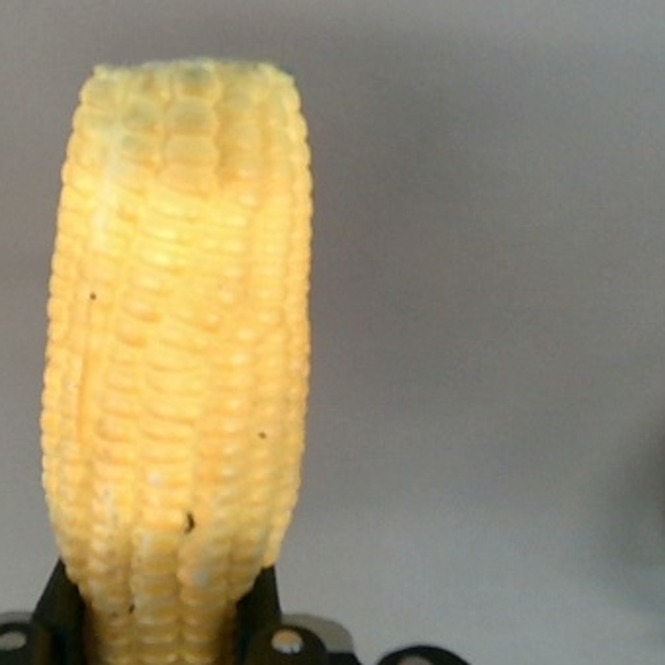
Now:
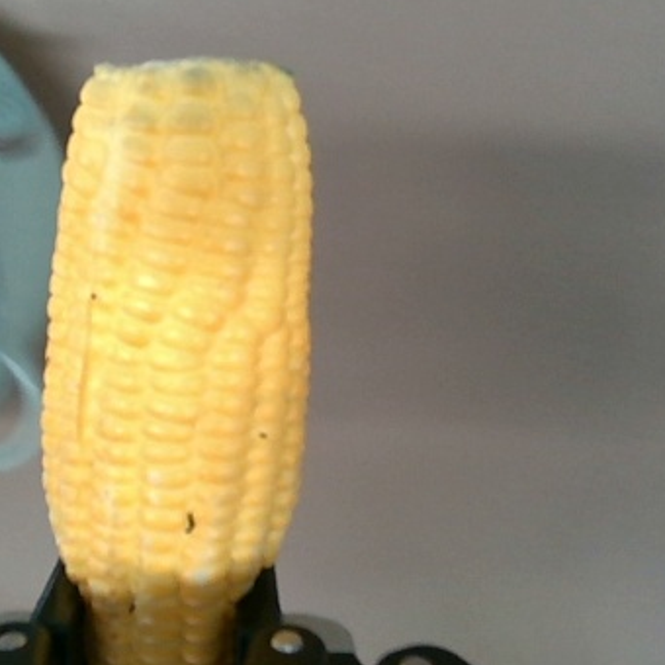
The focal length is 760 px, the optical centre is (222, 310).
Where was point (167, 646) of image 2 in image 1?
moved
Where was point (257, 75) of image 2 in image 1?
moved
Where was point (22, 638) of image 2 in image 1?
on the gripper
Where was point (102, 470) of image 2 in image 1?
moved
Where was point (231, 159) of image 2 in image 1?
moved
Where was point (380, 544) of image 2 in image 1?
out of view
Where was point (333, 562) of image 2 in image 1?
out of view
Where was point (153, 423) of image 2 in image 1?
moved
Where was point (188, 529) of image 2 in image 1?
moved
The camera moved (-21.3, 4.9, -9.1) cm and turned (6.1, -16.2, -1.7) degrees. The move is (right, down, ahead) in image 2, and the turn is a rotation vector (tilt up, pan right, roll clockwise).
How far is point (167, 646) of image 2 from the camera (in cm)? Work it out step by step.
Match in image 1: it moved, so can't triangulate
Estimated depth ≈ 12.6 cm
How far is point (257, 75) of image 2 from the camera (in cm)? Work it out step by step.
Match in image 1: it moved, so can't triangulate
Estimated depth ≈ 12.4 cm
